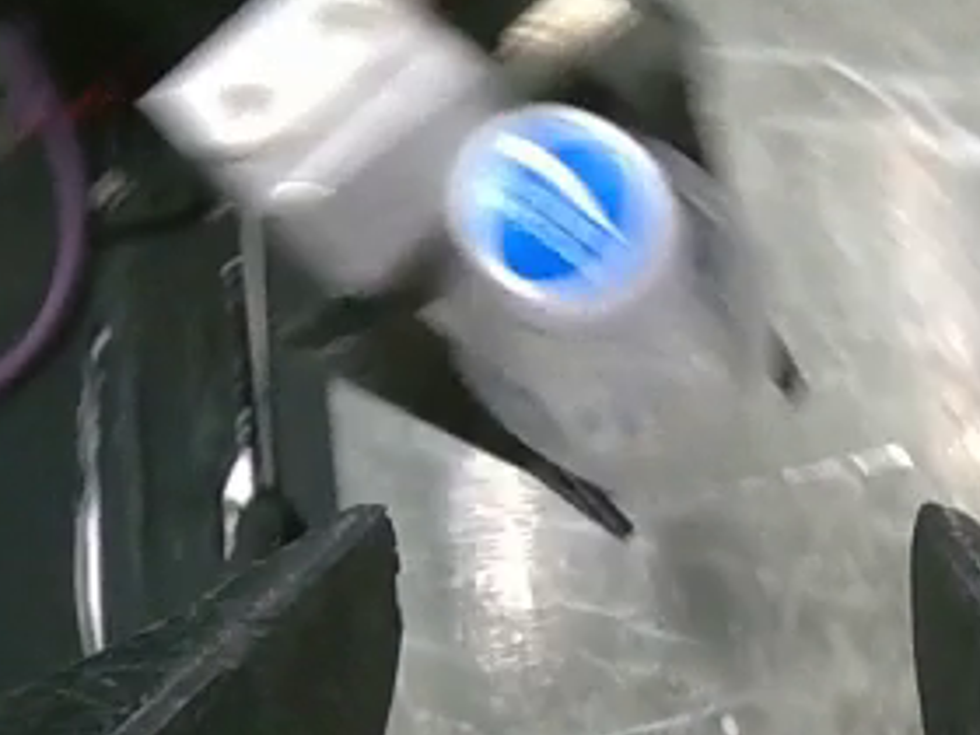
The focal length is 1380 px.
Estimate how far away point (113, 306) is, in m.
0.557
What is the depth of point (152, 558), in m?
0.526
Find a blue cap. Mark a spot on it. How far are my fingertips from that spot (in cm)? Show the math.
Where the fingertips would meet: pixel (648, 541), depth: about 14.9 cm
Blue cap: pixel (558, 201), depth: about 20.1 cm
Forward = object depth - fingertip depth = 20.1 - 14.9 = 5.2 cm
Right of the fingertips: about -1.5 cm
Down from the fingertips: about -4.3 cm
Straight-line distance = sqrt(forward^2 + right^2 + down^2) = sqrt(5.2^2 + (-1.5)^2 + (-4.3)^2) = 6.9 cm
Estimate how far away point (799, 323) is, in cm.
52.1
